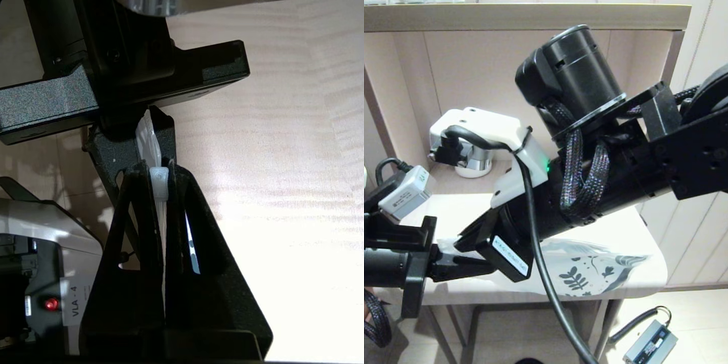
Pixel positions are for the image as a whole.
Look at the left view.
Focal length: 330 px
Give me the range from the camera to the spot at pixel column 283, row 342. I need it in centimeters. 23.7 cm
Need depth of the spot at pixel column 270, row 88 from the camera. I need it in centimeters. 28.1 cm
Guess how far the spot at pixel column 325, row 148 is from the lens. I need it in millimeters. 278 mm
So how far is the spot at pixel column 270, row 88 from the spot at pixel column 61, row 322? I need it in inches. 24.7 in
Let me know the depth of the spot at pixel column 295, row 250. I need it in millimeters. 254 mm
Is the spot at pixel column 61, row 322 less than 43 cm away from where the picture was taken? no
